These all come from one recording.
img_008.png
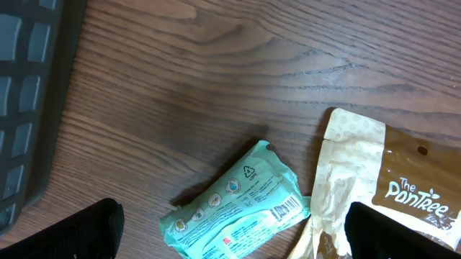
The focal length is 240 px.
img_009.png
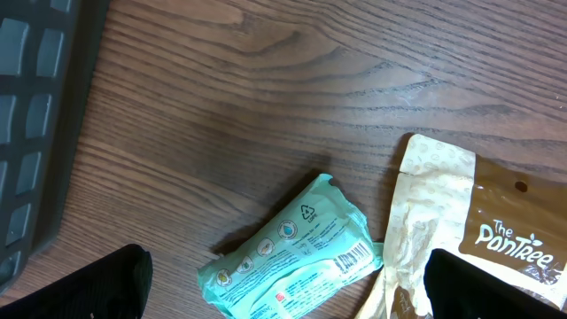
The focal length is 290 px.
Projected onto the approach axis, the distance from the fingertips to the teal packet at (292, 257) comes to 7.6 centimetres.
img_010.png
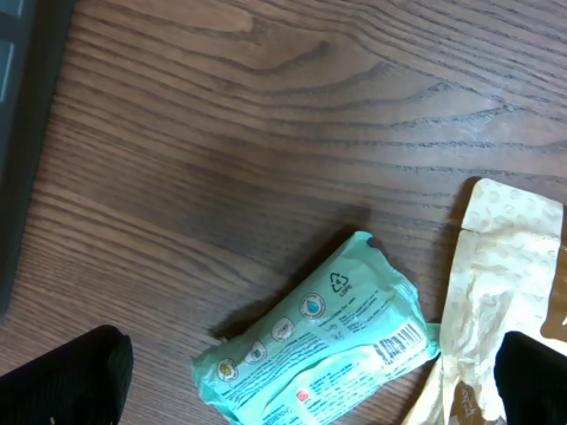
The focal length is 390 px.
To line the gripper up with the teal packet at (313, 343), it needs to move 0.3 centimetres to the right.
